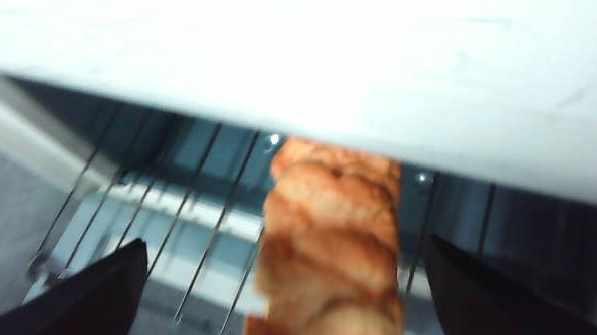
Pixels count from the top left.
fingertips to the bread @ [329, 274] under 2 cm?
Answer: no
